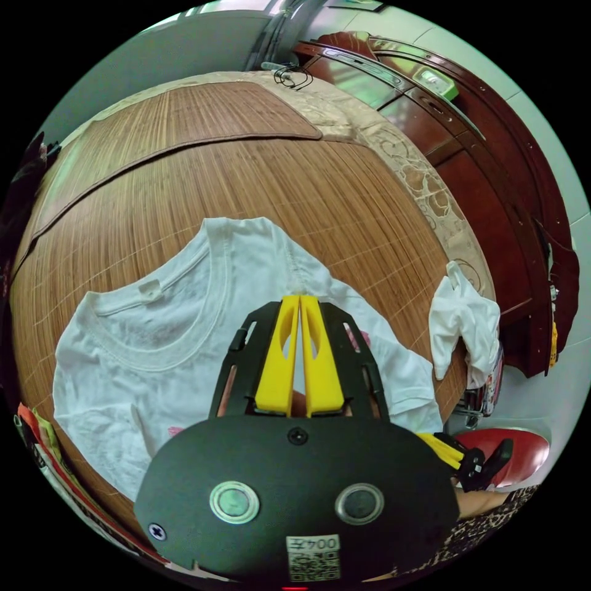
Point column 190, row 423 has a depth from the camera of 6 in.
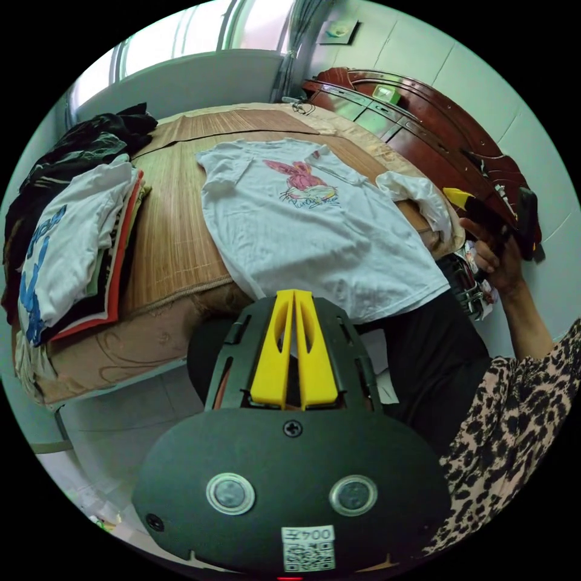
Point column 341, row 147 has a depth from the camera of 29 in.
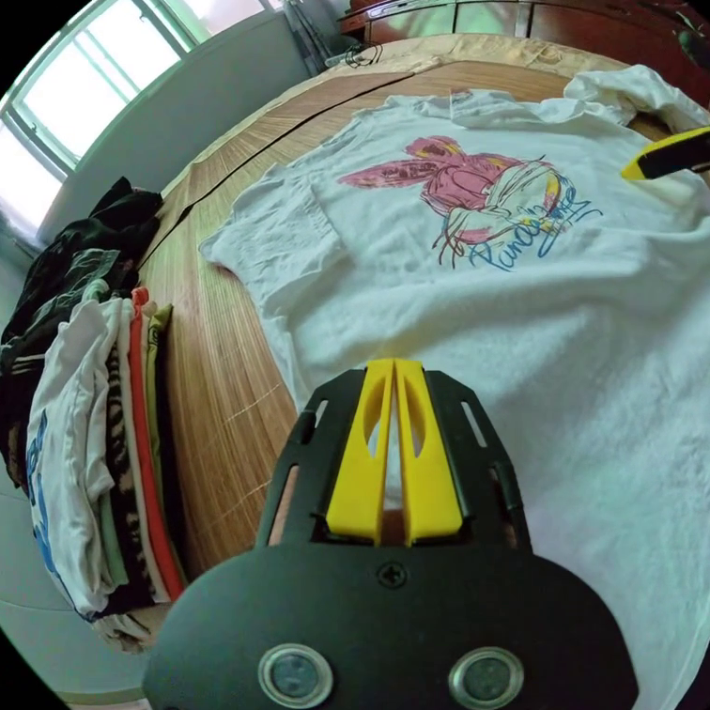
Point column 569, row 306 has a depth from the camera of 6 in.
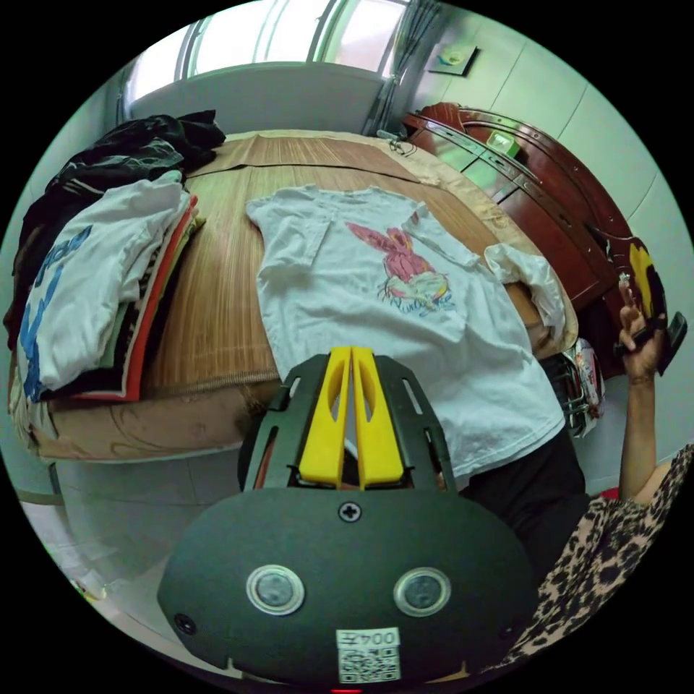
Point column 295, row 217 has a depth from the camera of 17 in.
